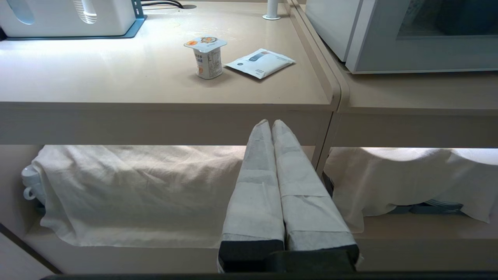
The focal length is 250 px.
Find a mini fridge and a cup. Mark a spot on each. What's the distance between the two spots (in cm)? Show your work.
Mini fridge: pixel (389, 35), depth ≈ 44.8 cm
Cup: pixel (206, 58), depth ≈ 45.5 cm
Offset in the image plane ≈ 32.9 cm
Depth offset = 45.5 - 44.8 = 0.7 cm
Straight-line distance = √(offset in the image plane² + depth offset²) = √(32.9² + 0.7²) = 32.9 cm
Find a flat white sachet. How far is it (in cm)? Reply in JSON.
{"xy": [260, 62], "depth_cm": 53.2}
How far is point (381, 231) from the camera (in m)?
0.80
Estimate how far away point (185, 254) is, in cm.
79.7
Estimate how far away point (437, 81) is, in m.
0.50
